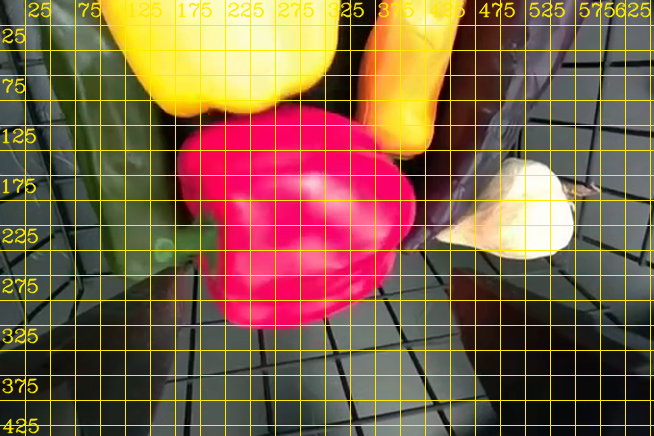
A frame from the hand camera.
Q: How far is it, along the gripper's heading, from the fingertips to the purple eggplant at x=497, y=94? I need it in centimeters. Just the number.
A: 7
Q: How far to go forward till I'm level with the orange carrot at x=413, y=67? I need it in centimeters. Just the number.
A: 7
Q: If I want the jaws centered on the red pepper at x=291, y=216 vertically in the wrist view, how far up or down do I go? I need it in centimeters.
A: up 1
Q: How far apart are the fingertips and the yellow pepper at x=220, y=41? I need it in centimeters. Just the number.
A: 8
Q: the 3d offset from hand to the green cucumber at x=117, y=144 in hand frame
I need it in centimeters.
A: left 7; up 3; forward 6
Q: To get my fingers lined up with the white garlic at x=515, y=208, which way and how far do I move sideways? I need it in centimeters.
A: right 9
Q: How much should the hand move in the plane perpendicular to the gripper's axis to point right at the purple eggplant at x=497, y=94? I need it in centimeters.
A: right 7; up 4
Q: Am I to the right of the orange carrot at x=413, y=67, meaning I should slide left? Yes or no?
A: no
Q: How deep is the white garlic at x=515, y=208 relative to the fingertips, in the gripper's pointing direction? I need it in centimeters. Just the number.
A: 8
